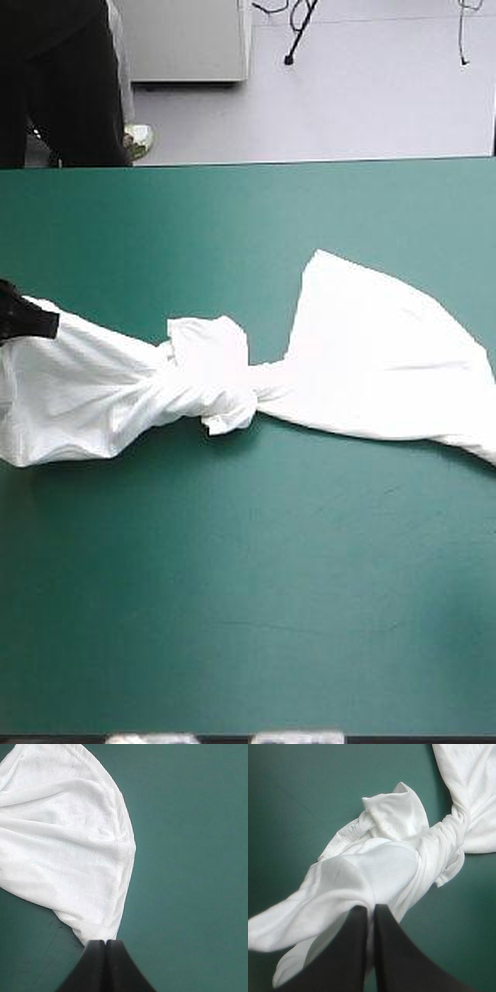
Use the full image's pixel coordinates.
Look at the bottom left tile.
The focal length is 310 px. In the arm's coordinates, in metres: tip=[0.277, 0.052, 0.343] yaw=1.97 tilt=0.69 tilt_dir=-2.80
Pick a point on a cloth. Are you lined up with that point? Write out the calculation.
Cloth: pixel (45, 839)
Going straight down, the gripper lands at: (91, 978)
Gap right in the picture ≈ -0.066 m
Gap up in the picture ≈ 0.178 m
Picture right, in the arm's axes = (cos(yaw), sin(yaw)) = (cos(1.97), sin(1.97)) = (-0.389, 0.921)
Picture up, in the arm's axes = (-sin(yaw), cos(yaw)) = (-0.921, -0.389)
Move = gap right × picture right + gap up × picture up = -0.066 × (-0.389, 0.921) + 0.178 × (-0.921, -0.389) = (-0.138, -0.130) m
Goal = tip + move = (0.277, 0.052) + (-0.138, -0.130) = (0.139, -0.078) m
Distance to move = √((-0.138)² + (-0.130)²) = 0.190 m
Lined up (within 0.02 m)? 0.190 ≥ 0.02, so no
